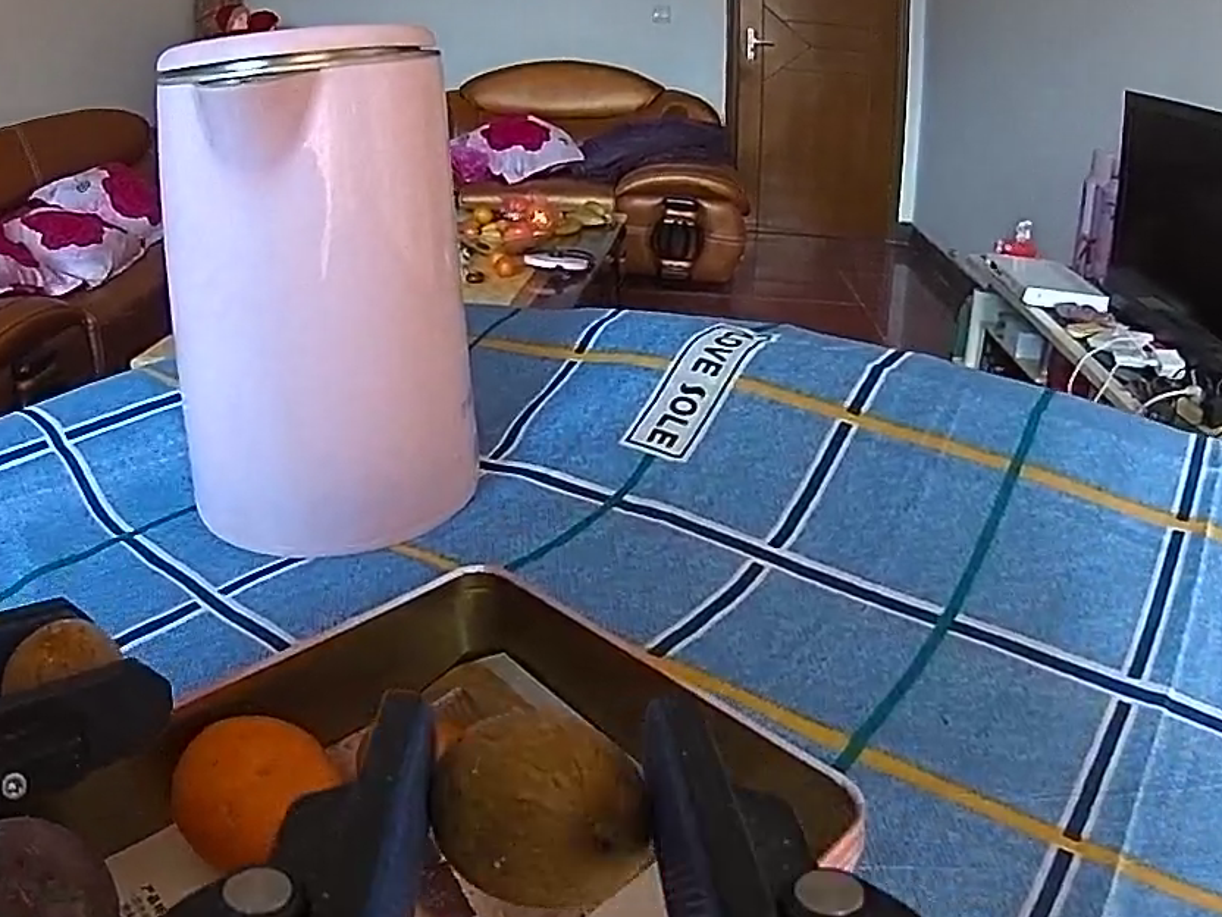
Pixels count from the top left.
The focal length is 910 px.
1. After a quarter turn clockwise of the image, which of the pink kettle or the small orange at pixel <240, 776> lies closer to the left edge?
The small orange
2. A scanner reads this picture one horizontal line at a time, beginning with the top line. Which of the small orange at pixel <240, 776> or the pink kettle does it reach first?
The pink kettle
3. If the pink kettle were pushed to the right in the image, would it end up nearer the photo's centre?
Yes
4. Which side should I shove the pink kettle from, right or left, so it slides out of the frame across the closer side edge?
Right
